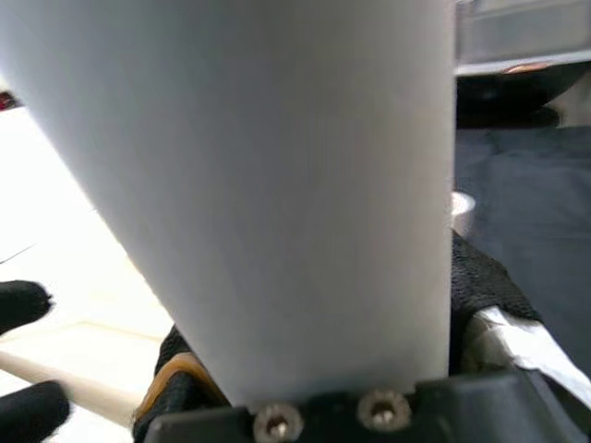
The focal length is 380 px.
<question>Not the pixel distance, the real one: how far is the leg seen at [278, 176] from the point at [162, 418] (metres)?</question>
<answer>0.047 metres</answer>
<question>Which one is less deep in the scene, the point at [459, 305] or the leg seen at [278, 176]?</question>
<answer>The leg seen at [278, 176]</answer>
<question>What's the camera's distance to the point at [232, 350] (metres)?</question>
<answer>0.062 metres</answer>
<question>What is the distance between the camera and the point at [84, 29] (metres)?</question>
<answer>0.036 metres</answer>
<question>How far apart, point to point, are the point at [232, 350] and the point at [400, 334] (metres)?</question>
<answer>0.028 metres</answer>
